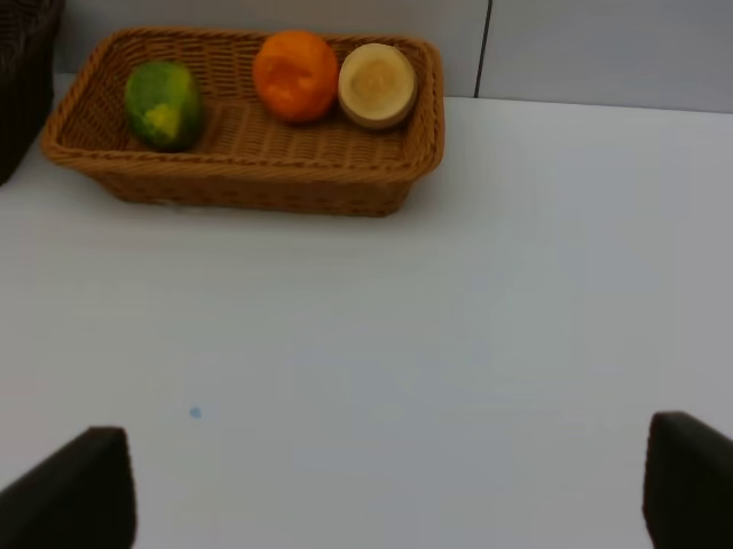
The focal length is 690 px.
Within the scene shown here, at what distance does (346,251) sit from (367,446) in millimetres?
163

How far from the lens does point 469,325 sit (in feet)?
1.539

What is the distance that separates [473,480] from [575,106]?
0.389 metres

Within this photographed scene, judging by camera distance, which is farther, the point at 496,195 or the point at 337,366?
the point at 496,195

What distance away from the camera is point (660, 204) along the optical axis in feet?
1.805

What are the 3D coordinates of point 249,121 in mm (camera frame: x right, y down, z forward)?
(-105, -142, 619)

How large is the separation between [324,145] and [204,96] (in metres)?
0.132

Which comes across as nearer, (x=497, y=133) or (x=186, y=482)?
(x=186, y=482)

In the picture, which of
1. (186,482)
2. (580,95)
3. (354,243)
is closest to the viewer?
(186,482)

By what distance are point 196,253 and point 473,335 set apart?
0.700 ft

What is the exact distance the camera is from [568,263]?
0.507 metres

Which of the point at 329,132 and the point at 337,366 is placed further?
the point at 329,132

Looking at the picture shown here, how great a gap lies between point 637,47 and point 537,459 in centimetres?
38.1

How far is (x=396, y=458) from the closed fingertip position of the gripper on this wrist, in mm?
293

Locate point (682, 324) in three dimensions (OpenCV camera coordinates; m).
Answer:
(0.213, 0.030, 0.469)

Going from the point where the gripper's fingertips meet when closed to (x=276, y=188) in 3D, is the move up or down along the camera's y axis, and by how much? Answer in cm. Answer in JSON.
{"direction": "up", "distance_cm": 9.9}

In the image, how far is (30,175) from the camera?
574 mm

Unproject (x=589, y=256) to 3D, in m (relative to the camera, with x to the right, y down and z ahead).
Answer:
(0.165, -0.017, 0.512)

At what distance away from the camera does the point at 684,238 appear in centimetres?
52.4

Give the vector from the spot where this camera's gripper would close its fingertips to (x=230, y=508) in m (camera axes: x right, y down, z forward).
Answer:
(-0.079, 0.095, 0.264)

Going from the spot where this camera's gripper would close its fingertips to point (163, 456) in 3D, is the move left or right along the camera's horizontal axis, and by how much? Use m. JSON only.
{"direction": "left", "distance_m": 0.123}

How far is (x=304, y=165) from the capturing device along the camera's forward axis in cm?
49.0

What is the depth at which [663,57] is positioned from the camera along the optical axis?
598 mm

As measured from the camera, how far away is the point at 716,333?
46.4cm

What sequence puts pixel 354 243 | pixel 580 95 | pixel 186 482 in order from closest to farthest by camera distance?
pixel 186 482 → pixel 354 243 → pixel 580 95

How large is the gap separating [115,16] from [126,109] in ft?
0.431

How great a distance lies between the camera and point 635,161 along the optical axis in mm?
585
